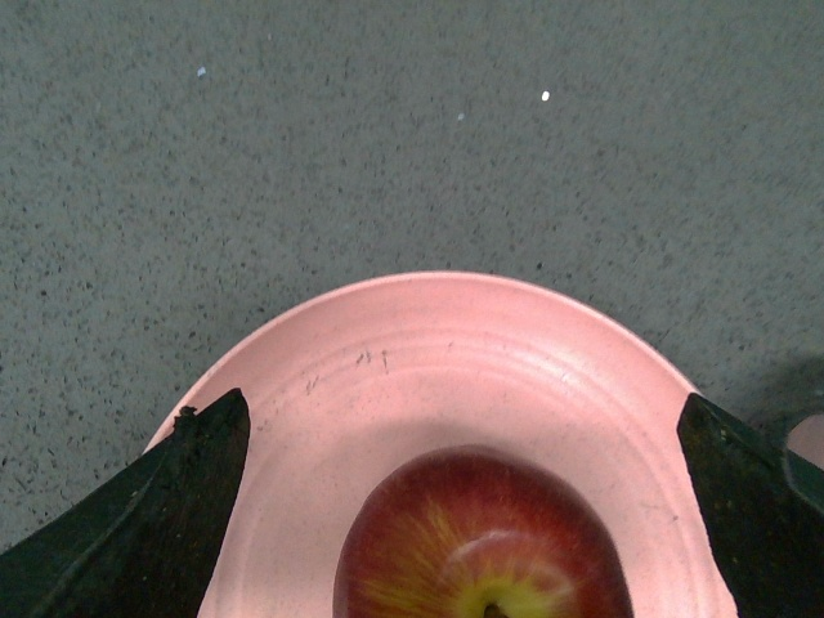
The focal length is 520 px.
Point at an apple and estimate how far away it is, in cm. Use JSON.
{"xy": [470, 533], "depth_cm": 11.7}
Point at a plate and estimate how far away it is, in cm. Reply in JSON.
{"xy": [388, 370], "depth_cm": 20.1}
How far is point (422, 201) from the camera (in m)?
0.25
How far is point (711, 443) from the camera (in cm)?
9.0
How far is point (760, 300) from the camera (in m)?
0.25
